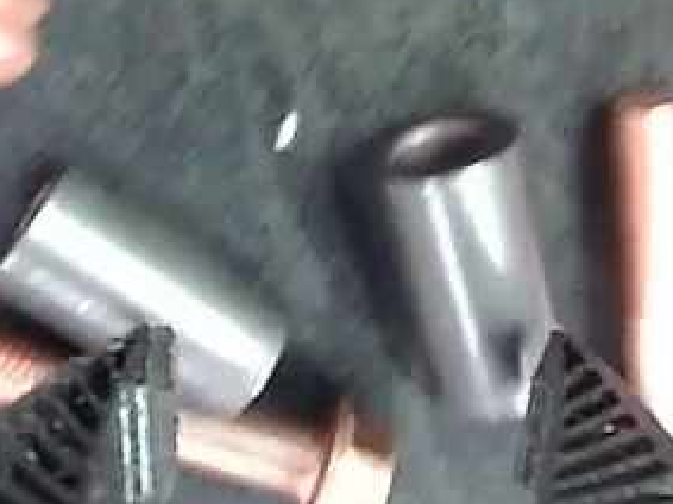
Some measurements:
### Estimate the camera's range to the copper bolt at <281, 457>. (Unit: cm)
16.3 centimeters

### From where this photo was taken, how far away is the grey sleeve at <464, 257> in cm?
14.6 centimeters

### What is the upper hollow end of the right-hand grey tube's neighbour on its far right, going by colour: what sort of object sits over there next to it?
A copper-coloured rounded piece is to the right of the grey tube.

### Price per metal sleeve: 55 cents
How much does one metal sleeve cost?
55 cents

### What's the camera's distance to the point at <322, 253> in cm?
15.2 centimeters

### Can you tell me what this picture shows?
Two shiny grey metal cylinders and some copper-coloured metal pieces lie on a dark surface, with the black ribbed fingers of a gripper in front.

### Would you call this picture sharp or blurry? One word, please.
Blurry

